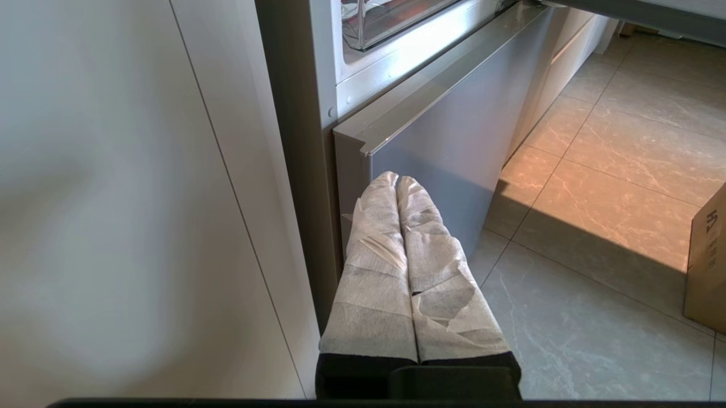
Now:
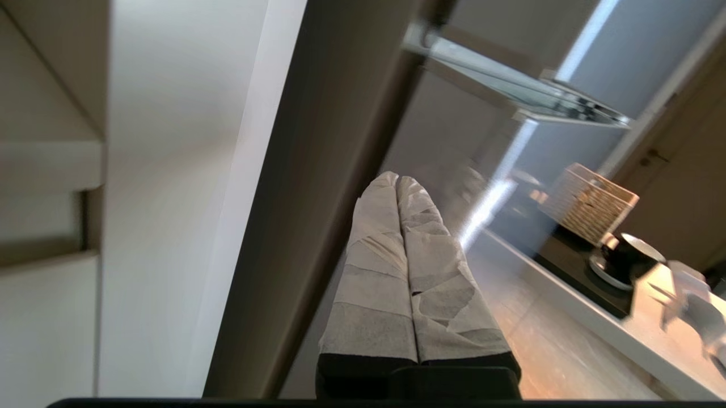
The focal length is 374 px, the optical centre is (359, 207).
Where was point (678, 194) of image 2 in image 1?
out of view
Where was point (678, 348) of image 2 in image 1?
out of view
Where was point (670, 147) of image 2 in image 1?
out of view
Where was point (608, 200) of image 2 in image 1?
out of view
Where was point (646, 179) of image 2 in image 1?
out of view
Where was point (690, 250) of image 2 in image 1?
out of view
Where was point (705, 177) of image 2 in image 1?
out of view
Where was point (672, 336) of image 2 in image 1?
out of view
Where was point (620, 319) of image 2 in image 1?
out of view
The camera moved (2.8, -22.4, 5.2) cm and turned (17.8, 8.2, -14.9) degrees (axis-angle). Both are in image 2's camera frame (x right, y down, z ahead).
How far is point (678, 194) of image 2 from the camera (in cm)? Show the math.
Match in image 1: out of view, so can't triangulate
Estimated depth ≈ 200.7 cm
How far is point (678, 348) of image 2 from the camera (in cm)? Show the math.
Match in image 1: out of view, so can't triangulate
Estimated depth ≈ 66.4 cm
